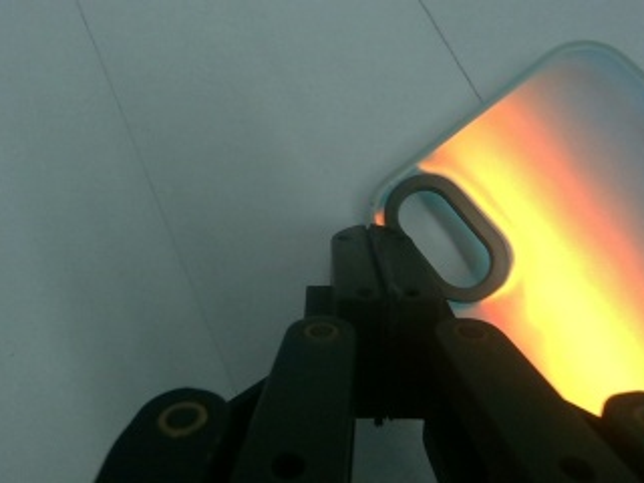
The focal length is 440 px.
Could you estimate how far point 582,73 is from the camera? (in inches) 4.5
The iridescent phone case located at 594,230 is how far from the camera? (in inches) 4.2
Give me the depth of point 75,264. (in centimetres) 12.5
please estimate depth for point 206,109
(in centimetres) 12.7
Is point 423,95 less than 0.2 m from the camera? Yes.
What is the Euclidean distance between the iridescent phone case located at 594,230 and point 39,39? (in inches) 6.7
